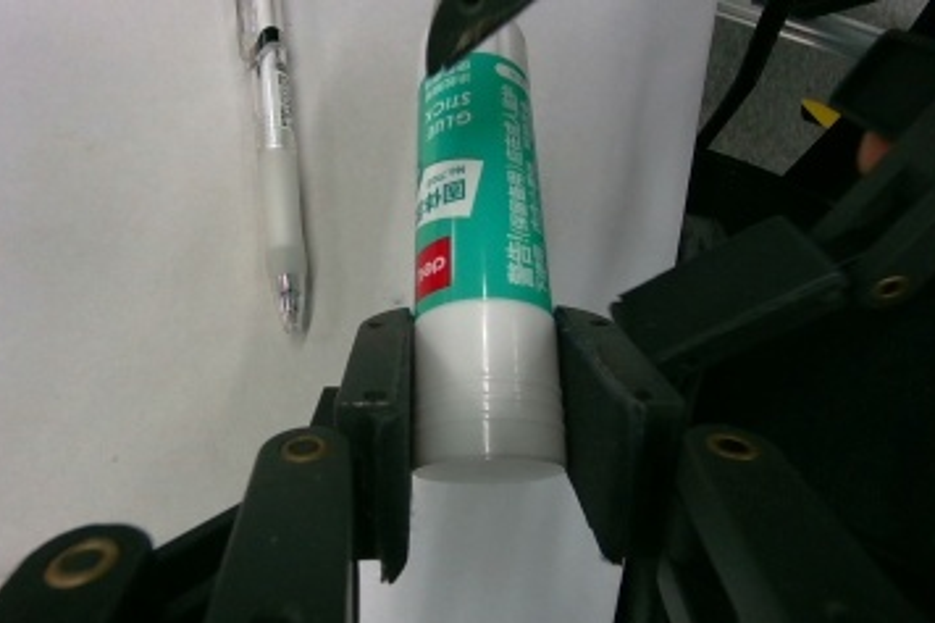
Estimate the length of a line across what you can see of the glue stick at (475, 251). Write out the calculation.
True size: about 2.0 cm
Edge pixels: (415, 252), (544, 250)
Size in pixels = sqrt((544 - 415)^2 + (252 - 250)^2) = 129 px
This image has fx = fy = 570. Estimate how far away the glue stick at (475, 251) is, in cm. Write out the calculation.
Depth = focal length * true size / size in pixels = 570 * 2.0 / 129 = 8.8 cm
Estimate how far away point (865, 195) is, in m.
0.10
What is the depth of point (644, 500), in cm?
6.4
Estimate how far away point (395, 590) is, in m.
0.15
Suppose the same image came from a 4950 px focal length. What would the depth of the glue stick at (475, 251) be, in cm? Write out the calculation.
Depth = focal length * true size / size in pixels = 4950 * 2.0 / 129 = 76.7 cm
